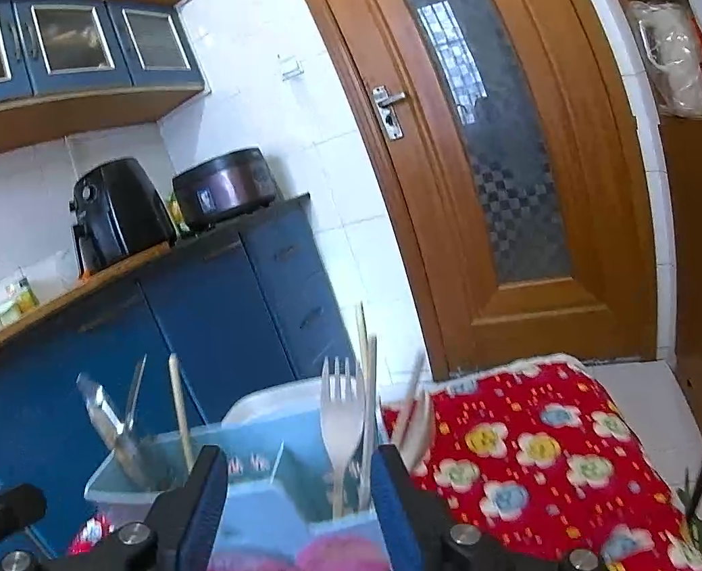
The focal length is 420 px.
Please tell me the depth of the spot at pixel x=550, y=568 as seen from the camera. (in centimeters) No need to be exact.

approx. 7 cm

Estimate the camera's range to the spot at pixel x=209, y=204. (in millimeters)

approx. 1199 mm

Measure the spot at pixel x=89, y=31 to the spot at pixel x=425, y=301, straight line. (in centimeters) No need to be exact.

approx. 143 cm

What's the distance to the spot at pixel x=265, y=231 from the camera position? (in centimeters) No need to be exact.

approx. 121 cm

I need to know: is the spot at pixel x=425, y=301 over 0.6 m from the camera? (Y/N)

Y

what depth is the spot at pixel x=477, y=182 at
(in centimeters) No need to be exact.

approx. 123 cm

